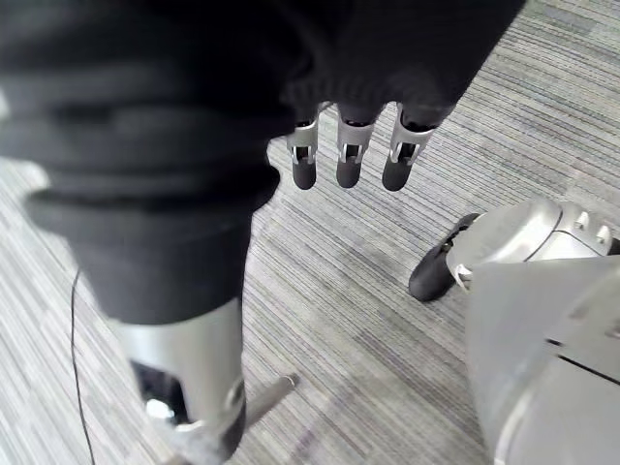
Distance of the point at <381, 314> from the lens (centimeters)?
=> ~55.8 centimeters
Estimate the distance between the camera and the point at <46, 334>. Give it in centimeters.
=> ~84.5 centimeters
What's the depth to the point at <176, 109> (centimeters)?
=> ~4.7 centimeters
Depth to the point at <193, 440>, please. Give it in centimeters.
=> ~8.0 centimeters
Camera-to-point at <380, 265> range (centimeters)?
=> ~56.4 centimeters
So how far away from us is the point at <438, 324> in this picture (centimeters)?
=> ~52.4 centimeters
